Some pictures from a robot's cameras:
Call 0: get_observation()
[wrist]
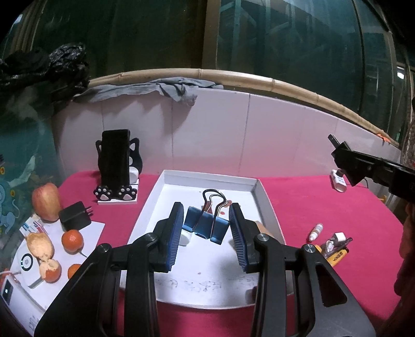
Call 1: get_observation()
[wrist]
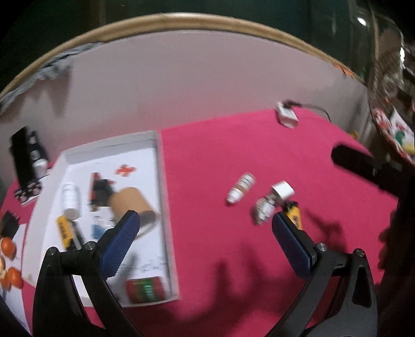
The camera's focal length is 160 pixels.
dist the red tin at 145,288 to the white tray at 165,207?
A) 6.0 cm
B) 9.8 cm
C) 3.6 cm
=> B
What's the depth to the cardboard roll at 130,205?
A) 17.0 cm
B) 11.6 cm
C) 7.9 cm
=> A
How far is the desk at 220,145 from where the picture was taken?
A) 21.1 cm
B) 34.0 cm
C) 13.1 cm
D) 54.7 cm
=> B
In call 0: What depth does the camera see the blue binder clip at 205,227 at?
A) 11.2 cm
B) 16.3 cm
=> A
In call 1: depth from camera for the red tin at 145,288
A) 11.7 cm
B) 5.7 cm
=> A
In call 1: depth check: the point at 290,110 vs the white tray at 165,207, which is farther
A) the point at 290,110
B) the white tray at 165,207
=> A
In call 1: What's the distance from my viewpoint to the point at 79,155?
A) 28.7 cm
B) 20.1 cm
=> A
